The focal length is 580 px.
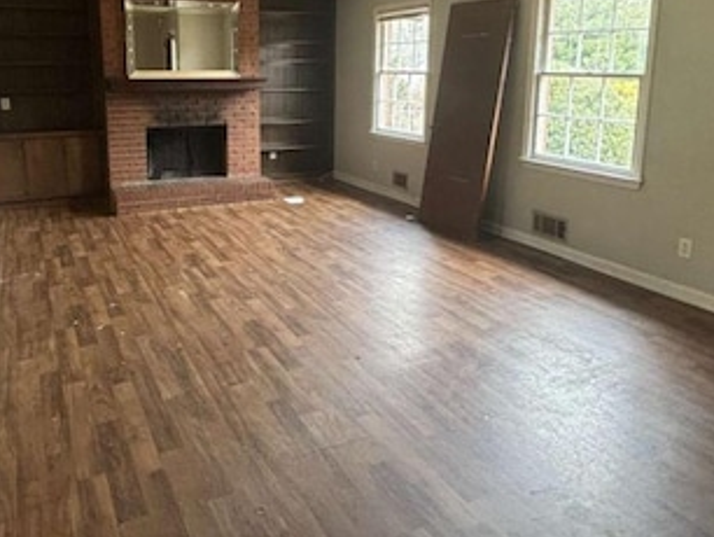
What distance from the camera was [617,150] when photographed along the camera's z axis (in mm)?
4219

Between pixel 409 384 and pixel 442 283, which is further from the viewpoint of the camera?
pixel 442 283

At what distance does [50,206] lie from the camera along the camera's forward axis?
5603 millimetres

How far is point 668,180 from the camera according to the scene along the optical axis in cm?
393

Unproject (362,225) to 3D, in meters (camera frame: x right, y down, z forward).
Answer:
(0.01, -0.44, 5.31)

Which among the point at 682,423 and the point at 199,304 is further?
the point at 199,304

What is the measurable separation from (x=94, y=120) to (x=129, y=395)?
4.31 meters

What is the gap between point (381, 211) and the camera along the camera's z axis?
5.81 meters

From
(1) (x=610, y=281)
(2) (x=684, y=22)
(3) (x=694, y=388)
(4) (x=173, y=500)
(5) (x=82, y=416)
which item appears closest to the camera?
(4) (x=173, y=500)

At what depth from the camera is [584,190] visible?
4.44 m

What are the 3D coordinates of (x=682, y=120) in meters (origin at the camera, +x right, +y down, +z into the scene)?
(1.95, -0.96, 3.77)

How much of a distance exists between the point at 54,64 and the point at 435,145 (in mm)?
4041

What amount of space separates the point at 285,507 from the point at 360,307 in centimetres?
165

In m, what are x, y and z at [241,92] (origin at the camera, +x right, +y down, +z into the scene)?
(-1.29, -1.96, 6.00)

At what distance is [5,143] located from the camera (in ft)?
17.3

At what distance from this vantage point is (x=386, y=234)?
16.6ft

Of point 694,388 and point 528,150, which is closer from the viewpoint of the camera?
point 694,388

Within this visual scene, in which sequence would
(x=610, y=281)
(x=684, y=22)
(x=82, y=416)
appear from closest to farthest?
(x=82, y=416) < (x=684, y=22) < (x=610, y=281)

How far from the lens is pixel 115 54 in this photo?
5205mm

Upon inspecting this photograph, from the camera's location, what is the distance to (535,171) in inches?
188

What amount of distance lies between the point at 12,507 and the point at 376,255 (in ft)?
9.86

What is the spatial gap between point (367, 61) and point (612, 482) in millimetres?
5124

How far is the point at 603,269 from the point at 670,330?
912mm
